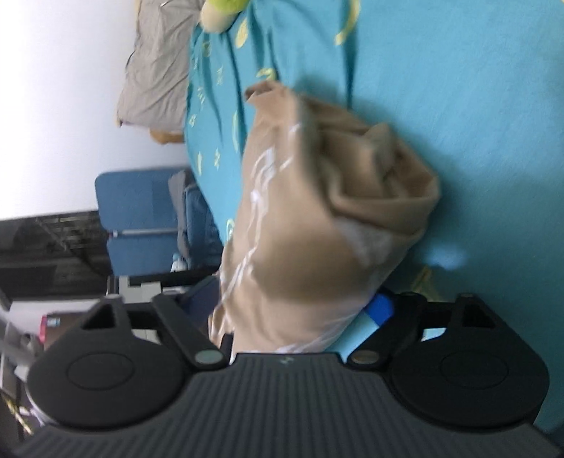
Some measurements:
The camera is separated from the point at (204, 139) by 67 cm.
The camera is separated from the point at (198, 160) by 77 cm.
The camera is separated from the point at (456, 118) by 10 cm.
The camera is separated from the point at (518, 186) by 8 cm.
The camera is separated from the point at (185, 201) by 108 cm.
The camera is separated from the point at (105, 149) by 112 cm.
